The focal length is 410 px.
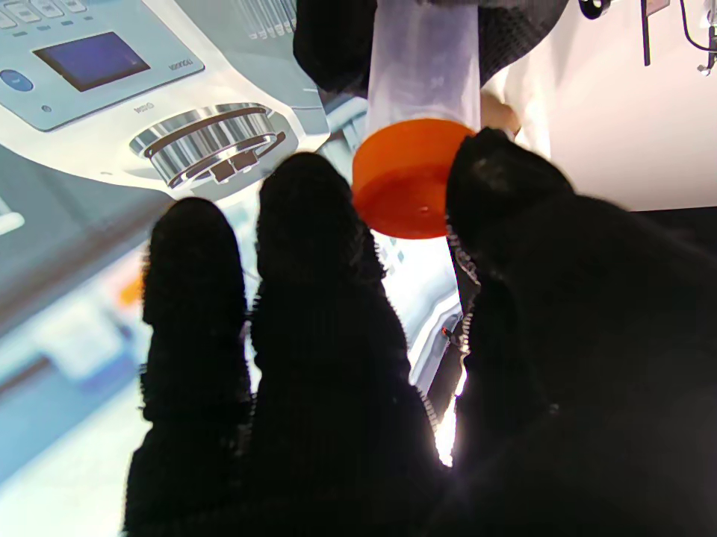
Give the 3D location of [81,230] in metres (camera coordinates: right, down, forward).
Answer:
(-0.357, -0.049, 0.548)

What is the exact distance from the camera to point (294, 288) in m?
0.09

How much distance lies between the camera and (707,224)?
3.42 meters

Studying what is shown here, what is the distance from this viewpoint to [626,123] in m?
3.26

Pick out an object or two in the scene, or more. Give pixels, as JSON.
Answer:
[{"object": "orange cap", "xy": [402, 179]}, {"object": "tube", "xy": [423, 63]}]

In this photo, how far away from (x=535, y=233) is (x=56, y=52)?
2.299 feet

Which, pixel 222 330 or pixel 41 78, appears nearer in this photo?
pixel 222 330

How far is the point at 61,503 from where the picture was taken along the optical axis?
0.50 metres

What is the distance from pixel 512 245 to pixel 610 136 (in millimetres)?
4109

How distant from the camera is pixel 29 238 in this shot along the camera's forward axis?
505 mm

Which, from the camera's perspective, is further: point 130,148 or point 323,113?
point 323,113

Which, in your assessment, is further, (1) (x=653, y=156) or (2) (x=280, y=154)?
(1) (x=653, y=156)

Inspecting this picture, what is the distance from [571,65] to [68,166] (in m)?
3.86

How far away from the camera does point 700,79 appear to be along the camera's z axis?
9.181 feet

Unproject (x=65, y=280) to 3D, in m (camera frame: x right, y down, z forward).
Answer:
(-0.364, 0.016, 0.527)

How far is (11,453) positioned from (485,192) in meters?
0.61

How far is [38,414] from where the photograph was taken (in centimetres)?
49.4

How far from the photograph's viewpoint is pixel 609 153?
3.47 meters
